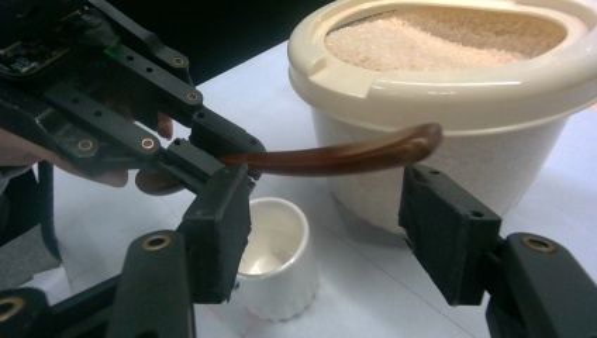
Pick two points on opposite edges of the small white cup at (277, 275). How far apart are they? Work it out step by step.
Actual size ≈ 8.2 cm
Opposite edges: (270, 318), (290, 202)
Size in pixels = sqrt((290 - 270)^2 + (318 - 202)^2) = 118 px
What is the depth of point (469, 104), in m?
0.139
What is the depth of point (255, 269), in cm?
24.4
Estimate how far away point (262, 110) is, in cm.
44.5
